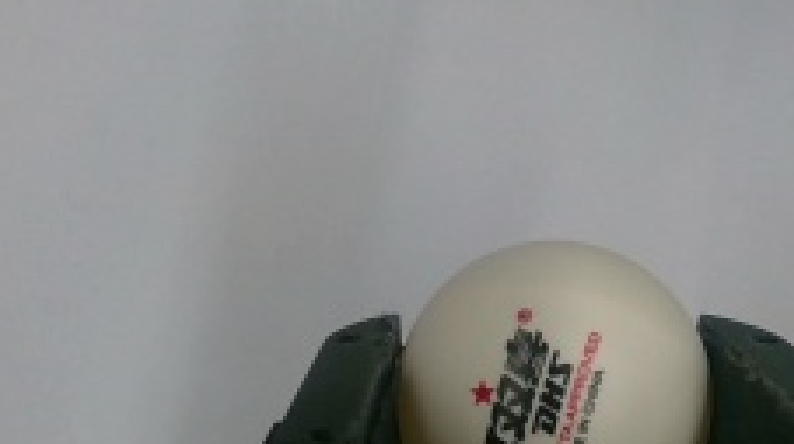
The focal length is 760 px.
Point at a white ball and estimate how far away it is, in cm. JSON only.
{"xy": [550, 365], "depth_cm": 7.2}
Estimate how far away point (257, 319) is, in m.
0.27
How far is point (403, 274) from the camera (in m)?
0.26
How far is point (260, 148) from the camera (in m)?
0.28
